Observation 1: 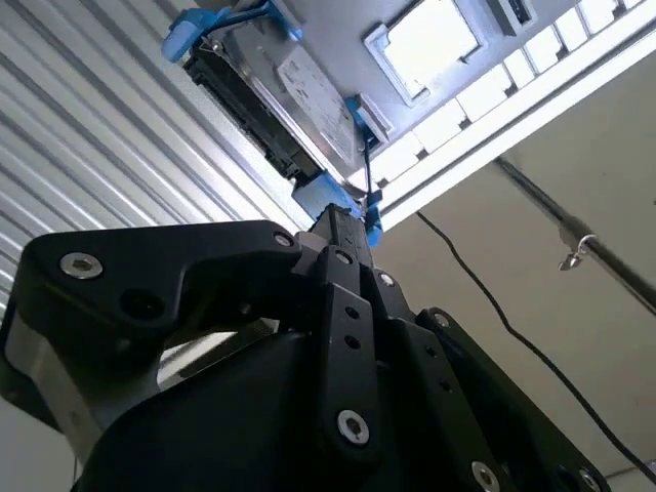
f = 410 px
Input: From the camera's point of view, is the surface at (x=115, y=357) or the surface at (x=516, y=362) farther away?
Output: The surface at (x=516, y=362).
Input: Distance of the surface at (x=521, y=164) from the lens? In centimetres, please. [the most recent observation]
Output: About 115.0 cm.
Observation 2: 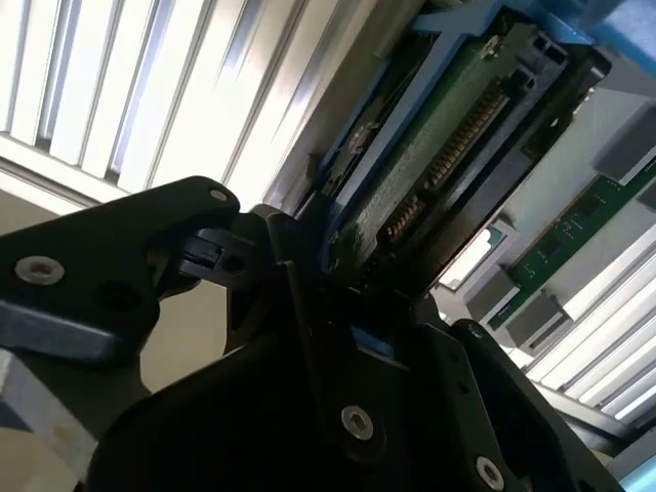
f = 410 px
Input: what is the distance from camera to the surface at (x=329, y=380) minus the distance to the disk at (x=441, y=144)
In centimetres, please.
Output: About -2.3 cm.
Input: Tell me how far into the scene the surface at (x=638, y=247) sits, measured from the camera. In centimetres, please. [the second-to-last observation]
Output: About 130.0 cm.
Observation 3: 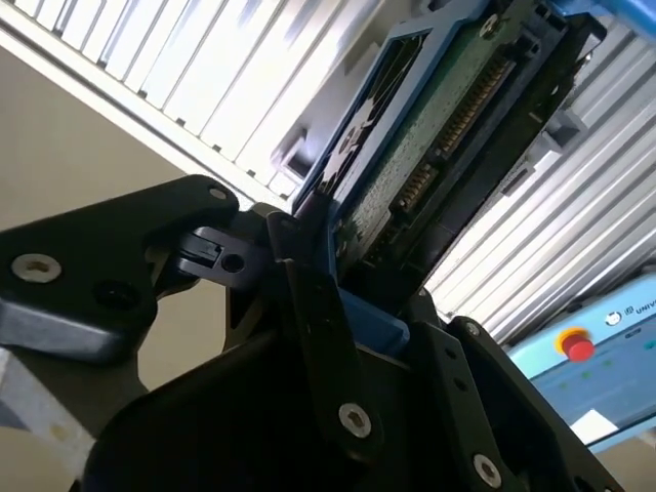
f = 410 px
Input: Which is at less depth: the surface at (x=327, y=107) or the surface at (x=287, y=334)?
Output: The surface at (x=287, y=334).
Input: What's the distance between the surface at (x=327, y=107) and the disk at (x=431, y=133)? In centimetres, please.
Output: About 27.3 cm.
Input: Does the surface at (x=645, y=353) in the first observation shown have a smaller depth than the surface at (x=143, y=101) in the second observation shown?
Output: No.
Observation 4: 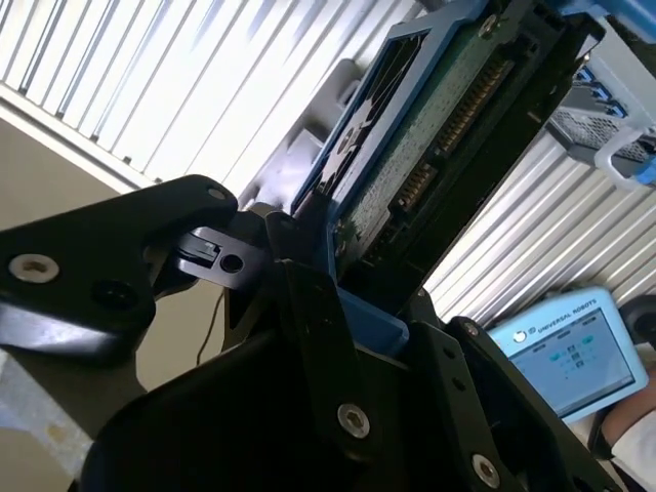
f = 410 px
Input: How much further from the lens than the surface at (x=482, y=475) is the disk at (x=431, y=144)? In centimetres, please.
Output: About 4.3 cm.
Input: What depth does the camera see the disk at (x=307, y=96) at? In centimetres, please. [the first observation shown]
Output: About 20.7 cm.
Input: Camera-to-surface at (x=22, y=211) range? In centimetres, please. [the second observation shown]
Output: About 25.7 cm.
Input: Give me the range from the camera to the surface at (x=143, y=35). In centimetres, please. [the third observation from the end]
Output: About 20.4 cm.
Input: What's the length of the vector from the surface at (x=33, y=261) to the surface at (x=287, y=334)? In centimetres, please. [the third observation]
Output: About 4.6 cm.
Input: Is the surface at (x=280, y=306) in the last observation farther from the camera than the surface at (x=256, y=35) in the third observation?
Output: No.
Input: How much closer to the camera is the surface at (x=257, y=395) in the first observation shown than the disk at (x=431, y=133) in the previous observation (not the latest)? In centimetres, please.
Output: 4.4 cm.
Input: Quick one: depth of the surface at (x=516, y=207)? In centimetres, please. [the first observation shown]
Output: About 123.6 cm.
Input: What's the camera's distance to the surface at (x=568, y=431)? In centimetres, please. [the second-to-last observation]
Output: About 9.4 cm.
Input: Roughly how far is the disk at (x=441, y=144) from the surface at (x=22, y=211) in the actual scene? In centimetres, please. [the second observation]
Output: About 27.4 cm.
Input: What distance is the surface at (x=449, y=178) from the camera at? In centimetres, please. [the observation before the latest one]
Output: About 11.4 cm.
